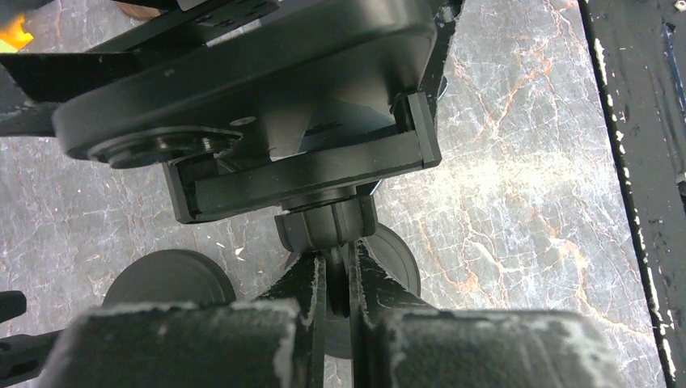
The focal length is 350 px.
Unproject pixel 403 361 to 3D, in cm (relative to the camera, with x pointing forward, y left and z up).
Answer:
(3.2, -0.5, -1.5)

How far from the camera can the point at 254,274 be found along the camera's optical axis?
29.9 cm

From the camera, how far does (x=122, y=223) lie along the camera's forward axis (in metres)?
0.31

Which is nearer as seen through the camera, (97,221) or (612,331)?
(612,331)

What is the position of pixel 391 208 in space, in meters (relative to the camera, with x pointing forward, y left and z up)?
(0.303, -0.037, -0.012)

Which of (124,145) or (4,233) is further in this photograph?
(4,233)

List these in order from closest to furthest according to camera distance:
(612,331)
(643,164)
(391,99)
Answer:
(391,99) → (612,331) → (643,164)

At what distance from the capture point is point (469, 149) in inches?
12.17

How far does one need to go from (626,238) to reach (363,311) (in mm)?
316

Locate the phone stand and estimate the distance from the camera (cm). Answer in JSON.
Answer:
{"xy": [311, 166], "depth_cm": 9.7}

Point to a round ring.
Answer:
(162,145)

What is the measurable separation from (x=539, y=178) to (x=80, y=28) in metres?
0.47

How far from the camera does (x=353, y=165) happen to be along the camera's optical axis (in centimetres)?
9.6

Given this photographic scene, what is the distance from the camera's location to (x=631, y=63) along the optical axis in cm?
31.5

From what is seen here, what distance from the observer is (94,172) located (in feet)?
1.07

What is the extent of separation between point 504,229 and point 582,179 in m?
0.08

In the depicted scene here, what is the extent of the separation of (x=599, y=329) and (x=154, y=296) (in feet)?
1.18

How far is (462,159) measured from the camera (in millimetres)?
308

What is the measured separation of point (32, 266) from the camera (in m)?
0.31
